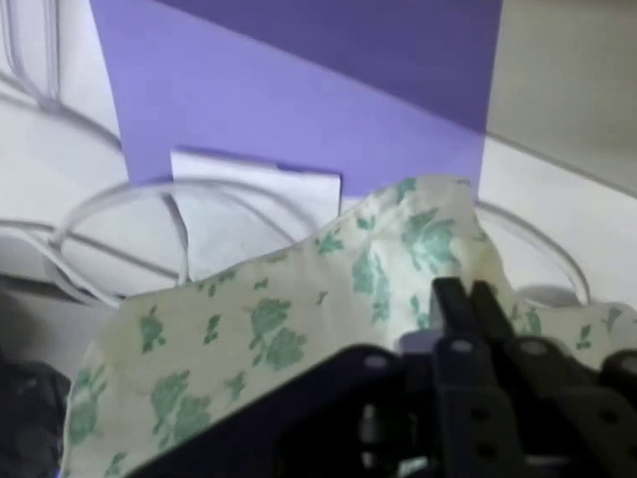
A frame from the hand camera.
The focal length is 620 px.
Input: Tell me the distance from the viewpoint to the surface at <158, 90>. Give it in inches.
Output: 18 inches or so.
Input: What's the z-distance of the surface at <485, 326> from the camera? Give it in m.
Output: It's roughly 0.14 meters from the lens.
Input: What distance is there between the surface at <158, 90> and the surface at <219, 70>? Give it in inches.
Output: I get 2 inches.
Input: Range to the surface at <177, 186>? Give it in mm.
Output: Roughly 488 millimeters from the viewpoint.
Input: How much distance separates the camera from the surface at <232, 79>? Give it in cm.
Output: It's about 43 centimeters away.
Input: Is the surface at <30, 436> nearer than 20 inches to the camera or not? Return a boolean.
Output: false
